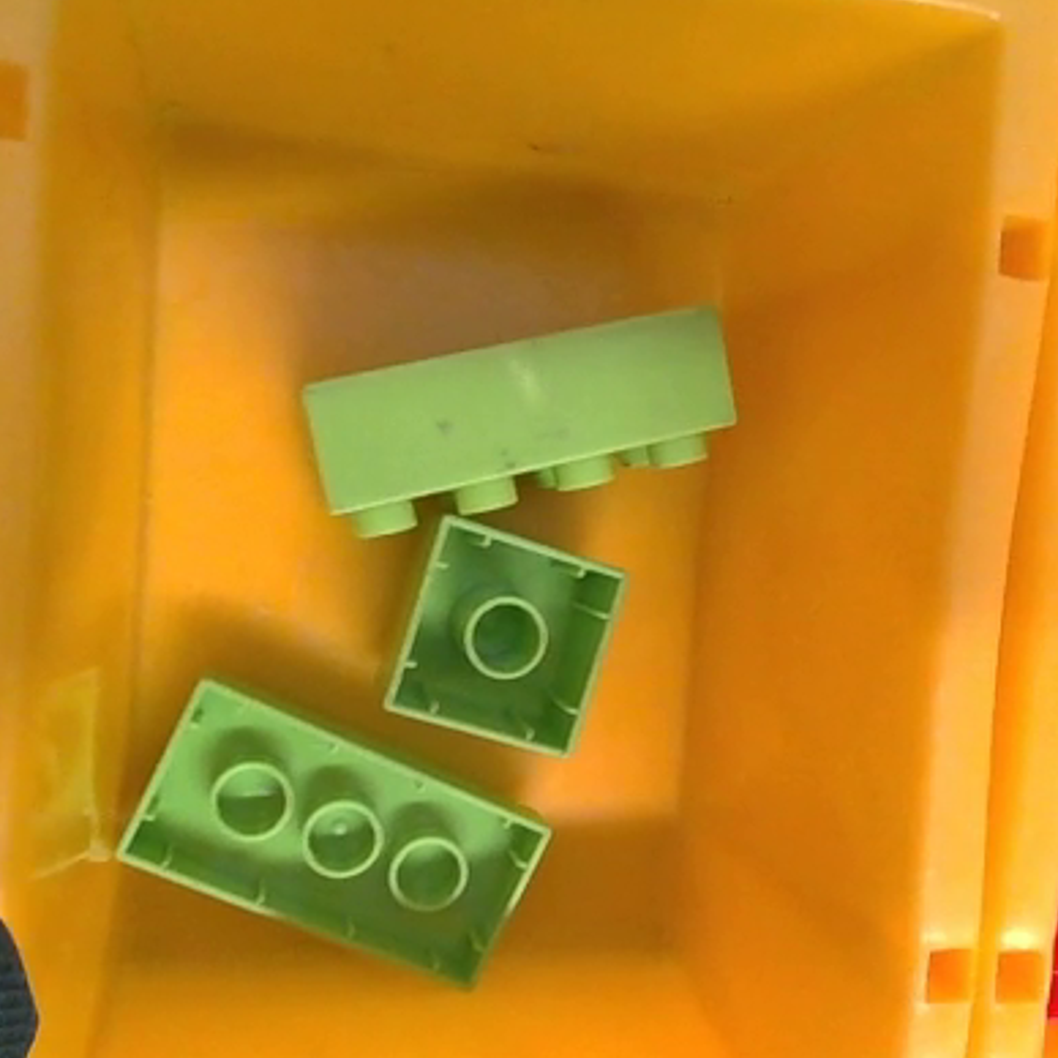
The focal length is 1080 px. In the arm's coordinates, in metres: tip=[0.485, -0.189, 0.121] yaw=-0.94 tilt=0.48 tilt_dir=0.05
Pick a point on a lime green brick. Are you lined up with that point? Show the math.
Lime green brick: pixel (514, 617)
Going straight down, the gripper lands at: (404, 762)
Gap right in the image ≈ 0.016 m
Gap up in the image ≈ 0.024 m
Image right, in the arm's axes = (cos(yaw), sin(yaw)) = (cos(-0.94), sin(-0.94)) = (0.590, -0.808)
Image up, in the arm's axes = (-sin(yaw), cos(yaw)) = (0.808, 0.590)
Move = gap right * image right + gap up * image up = 0.016 * (0.590, -0.808) + 0.024 * (0.808, 0.590) = (0.029, 0.001) m
Target = tip + move = (0.485, -0.189) + (0.029, 0.001) = (0.514, -0.188) m
Distance to move = sqrt(0.029^2 + 0.001^2) = 0.029 m
Lined up (within 0.02 m)? 0.029 >= 0.02, so no
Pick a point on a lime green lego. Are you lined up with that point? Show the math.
Lime green lego: pixel (554, 407)
Going straight down, the gripper lands at: (404, 762)
Gap right in the image ≈ 0.019 m
Gap up in the image ≈ 0.057 m
Image right, in the arm's axes = (cos(yaw), sin(yaw)) = (cos(-0.94), sin(-0.94)) = (0.590, -0.808)
Image up, in the arm's axes = (-sin(yaw), cos(yaw)) = (0.808, 0.590)
Move = gap right * image right + gap up * image up = 0.019 * (0.590, -0.808) + 0.057 * (0.808, 0.590) = (0.057, 0.018) m
Target = tip + move = (0.485, -0.189) + (0.057, 0.018) = (0.542, -0.171) m
Distance to move = sqrt(0.057^2 + 0.018^2) = 0.060 m
Lined up (within 0.02 m)? 0.060 >= 0.02, so no
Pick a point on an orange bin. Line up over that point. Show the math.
Orange bin: pixel (252, 162)
Going straight down, the gripper lands at: (404, 762)
Gap right in the image ≈ -0.024 m
Gap up in the image ≈ 0.098 m
Image right, in the arm's axes = (cos(yaw), sin(yaw)) = (cos(-0.94), sin(-0.94)) = (0.590, -0.808)
Image up, in the arm's axes = (-sin(yaw), cos(yaw)) = (0.808, 0.590)
Move = gap right * image right + gap up * image up = -0.024 * (0.590, -0.808) + 0.098 * (0.808, 0.590) = (0.065, 0.077) m
Target = tip + move = (0.485, -0.189) + (0.065, 0.077) = (0.550, -0.112) m
Distance to move = sqrt(0.065^2 + 0.077^2) = 0.101 m
Lined up to begin with (within 0.02 m)? 0.101 >= 0.02, so no
